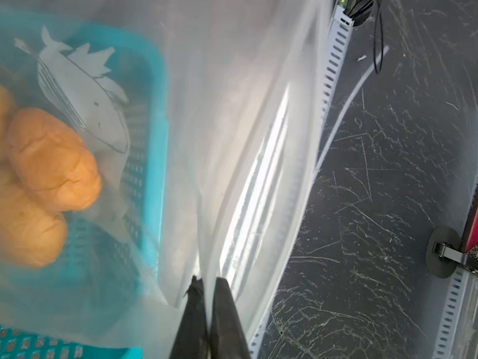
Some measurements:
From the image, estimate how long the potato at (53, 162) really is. The actual length of the potato at (53, 162) is close to 9.2 centimetres.
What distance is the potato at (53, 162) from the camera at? The z-distance from the camera to the potato at (53, 162) is 21.4 centimetres.
